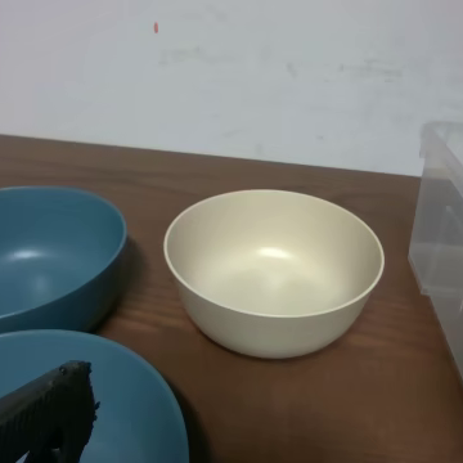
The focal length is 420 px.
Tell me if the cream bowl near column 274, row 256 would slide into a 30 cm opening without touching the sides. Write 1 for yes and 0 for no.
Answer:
1
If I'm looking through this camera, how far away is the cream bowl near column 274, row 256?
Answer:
About 40.0 cm
